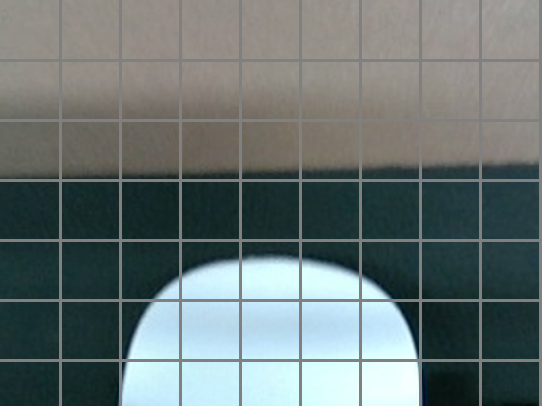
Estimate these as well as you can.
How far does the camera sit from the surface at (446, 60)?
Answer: 15.6 centimetres.
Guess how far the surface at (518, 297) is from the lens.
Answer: 16.4 centimetres.
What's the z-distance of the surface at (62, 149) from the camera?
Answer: 16.6 centimetres.
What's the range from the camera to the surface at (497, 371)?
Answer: 16.7 centimetres.
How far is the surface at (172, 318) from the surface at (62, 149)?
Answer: 4.1 centimetres.
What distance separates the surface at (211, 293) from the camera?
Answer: 15.8 centimetres.
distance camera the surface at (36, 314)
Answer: 17.3 centimetres.
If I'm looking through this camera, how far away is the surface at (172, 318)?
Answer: 15.9 centimetres.
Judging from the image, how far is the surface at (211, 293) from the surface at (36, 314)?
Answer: 4.1 centimetres.
